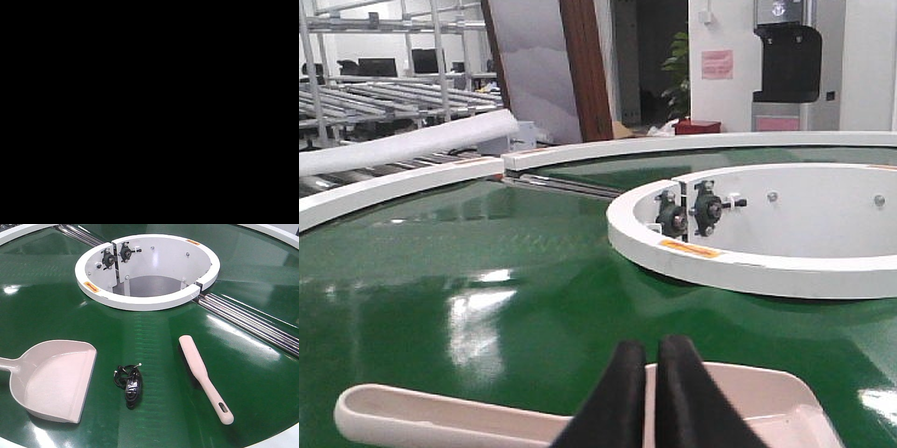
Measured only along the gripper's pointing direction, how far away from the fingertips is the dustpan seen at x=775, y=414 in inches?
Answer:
Approx. 9.7 inches.
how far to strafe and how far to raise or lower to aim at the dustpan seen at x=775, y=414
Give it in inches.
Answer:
I'd say 3.7 inches to the right and 8.3 inches down.
